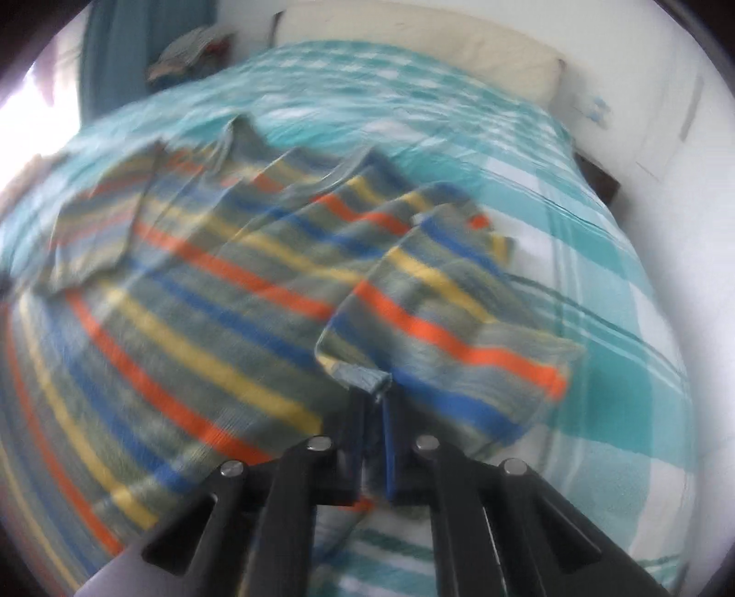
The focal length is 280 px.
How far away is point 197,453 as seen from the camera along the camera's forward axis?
0.270ft

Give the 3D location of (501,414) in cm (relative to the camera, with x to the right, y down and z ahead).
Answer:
(5.0, 3.8, 9.6)

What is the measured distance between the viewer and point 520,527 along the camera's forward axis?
45mm

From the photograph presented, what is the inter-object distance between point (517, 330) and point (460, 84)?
1203 mm

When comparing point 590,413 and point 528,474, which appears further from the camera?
point 590,413

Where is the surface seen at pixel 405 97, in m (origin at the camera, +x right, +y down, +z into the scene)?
(0.099, -0.641, 0.643)

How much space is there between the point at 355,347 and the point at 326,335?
0.045 ft

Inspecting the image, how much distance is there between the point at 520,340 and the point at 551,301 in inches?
2.59

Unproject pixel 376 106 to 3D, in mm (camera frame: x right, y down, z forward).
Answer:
(9, -392, 423)

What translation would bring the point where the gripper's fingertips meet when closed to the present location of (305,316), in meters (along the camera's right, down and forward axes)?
(-0.032, -0.036, 0.001)

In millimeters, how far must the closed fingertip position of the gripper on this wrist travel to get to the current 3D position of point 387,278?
57

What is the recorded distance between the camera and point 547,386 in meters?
0.101

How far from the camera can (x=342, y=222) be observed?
0.172m

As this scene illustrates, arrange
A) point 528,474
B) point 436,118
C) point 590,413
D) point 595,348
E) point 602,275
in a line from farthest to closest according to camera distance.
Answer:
point 436,118
point 602,275
point 595,348
point 590,413
point 528,474

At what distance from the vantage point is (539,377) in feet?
0.341

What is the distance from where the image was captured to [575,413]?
114 mm

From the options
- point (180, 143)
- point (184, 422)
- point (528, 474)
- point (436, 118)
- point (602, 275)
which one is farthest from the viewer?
point (436, 118)

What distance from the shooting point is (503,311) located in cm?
13.6

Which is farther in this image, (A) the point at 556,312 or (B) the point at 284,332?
(A) the point at 556,312

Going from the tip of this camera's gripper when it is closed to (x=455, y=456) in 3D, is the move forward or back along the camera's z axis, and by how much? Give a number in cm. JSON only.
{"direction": "back", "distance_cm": 5.7}

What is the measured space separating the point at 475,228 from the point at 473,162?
0.168m

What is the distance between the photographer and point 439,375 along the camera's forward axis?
111 millimetres

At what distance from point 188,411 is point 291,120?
0.374 meters

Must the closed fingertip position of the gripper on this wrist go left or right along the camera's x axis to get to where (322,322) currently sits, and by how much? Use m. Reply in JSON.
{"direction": "left", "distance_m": 0.024}

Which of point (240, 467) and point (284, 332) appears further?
point (284, 332)

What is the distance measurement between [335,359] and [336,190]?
12.8 centimetres

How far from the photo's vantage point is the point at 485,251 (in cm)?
15.6
